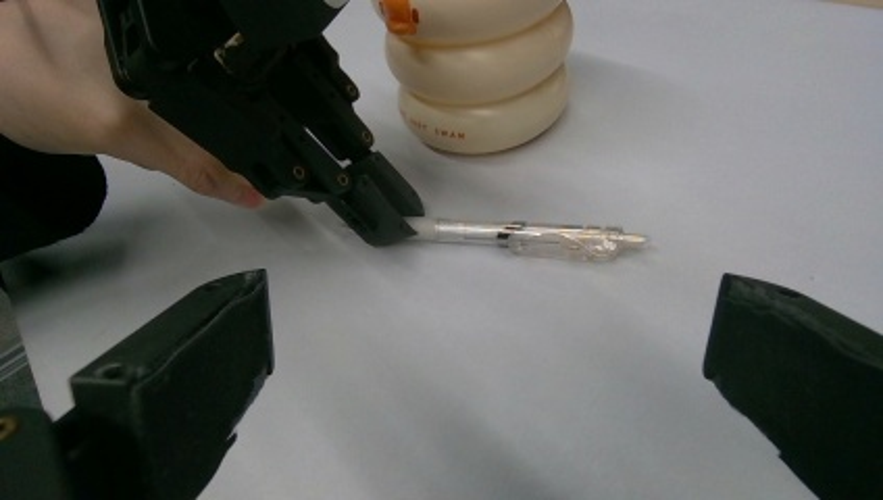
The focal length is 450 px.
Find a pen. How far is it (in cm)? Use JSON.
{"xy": [542, 238], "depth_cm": 20.6}
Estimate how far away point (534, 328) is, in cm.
18.3
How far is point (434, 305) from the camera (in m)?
0.199
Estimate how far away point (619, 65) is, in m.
0.296
